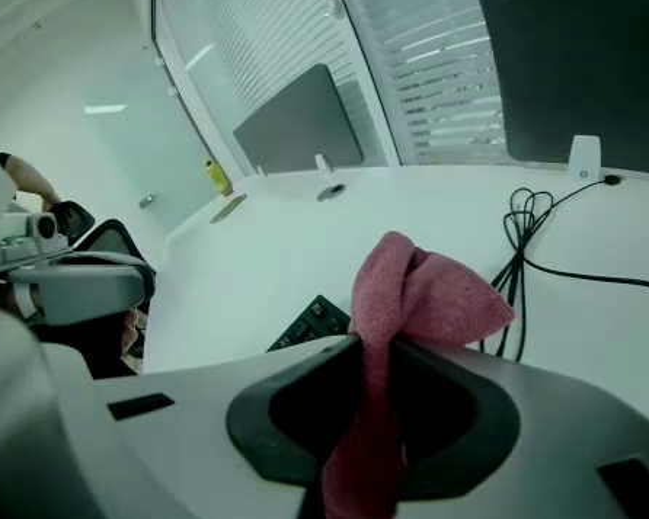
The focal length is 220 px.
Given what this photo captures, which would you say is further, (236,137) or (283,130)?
(236,137)

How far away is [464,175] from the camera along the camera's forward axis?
27.5 centimetres

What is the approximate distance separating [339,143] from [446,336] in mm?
484

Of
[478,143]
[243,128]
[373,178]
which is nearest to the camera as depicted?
[478,143]

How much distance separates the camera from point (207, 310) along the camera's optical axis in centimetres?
35.1

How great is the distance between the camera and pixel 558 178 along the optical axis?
165mm

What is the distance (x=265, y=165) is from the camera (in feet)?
2.966

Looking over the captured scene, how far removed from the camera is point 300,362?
0.083m

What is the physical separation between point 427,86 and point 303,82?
282 millimetres

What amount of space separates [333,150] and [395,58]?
10.33 inches

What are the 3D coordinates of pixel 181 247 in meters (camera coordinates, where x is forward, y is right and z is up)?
(0.776, -0.526, 0.030)

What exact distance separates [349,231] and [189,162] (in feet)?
7.785

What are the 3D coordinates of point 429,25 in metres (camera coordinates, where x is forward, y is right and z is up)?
(0.184, 0.130, 0.335)

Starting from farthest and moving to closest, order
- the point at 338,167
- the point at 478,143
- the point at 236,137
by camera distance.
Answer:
the point at 236,137, the point at 338,167, the point at 478,143

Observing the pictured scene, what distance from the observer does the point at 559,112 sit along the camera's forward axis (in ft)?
0.399

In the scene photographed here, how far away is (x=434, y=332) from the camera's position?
9.8 centimetres

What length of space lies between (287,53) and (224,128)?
863 millimetres

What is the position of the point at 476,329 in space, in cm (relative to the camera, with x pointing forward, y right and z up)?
(9.0, 7.2, -3.7)

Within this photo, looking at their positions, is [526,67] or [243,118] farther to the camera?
[243,118]

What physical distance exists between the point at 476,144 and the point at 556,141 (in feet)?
0.417

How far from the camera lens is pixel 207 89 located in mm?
945

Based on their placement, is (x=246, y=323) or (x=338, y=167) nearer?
(x=246, y=323)

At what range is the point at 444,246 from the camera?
8.03 inches
